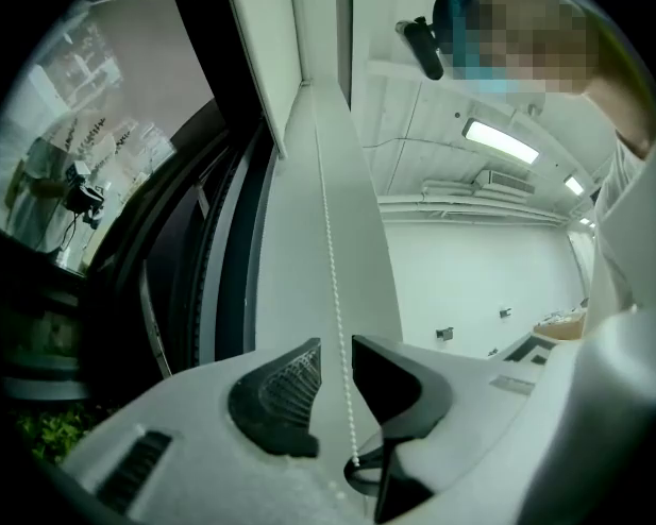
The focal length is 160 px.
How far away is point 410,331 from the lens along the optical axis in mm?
1549

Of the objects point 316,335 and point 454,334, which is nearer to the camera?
point 316,335

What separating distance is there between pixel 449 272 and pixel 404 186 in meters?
1.231

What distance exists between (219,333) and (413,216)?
7.382 ft

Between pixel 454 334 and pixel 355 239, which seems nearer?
pixel 355 239

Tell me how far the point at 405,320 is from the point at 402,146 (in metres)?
1.827

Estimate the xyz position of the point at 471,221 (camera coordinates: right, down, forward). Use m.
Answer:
(2.108, -0.604, 1.848)

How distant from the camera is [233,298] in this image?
0.211 m

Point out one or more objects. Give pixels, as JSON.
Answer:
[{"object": "bead chain", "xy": [332, 257]}]

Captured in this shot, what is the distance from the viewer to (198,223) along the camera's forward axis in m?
0.247

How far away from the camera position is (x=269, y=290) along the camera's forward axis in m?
0.250

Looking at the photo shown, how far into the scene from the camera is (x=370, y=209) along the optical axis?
293 millimetres

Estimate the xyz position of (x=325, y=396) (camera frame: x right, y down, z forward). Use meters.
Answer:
(-0.003, 0.195, 0.191)

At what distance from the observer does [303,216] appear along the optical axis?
0.294 metres

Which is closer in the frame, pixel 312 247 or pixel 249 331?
pixel 249 331

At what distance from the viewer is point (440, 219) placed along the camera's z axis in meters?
1.905

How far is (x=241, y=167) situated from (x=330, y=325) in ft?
1.078

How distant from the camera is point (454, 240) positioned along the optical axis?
186.5cm
